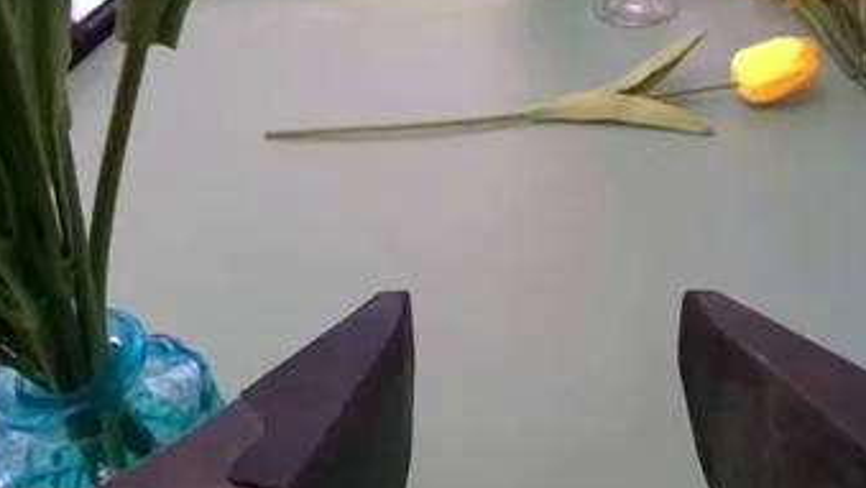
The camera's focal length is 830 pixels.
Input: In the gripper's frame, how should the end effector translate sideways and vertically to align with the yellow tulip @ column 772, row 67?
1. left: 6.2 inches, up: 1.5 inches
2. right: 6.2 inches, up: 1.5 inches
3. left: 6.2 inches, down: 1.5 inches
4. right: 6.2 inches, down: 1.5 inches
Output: 4
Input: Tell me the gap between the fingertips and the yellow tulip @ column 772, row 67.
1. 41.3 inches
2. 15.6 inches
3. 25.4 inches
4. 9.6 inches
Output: 2
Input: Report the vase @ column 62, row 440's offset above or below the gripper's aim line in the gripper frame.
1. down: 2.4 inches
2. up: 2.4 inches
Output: 1
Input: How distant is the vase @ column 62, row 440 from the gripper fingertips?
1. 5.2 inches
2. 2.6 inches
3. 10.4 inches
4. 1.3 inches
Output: 1
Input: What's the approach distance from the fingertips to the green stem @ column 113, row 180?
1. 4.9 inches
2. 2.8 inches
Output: 2
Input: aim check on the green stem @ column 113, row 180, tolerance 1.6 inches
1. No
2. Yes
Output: 1
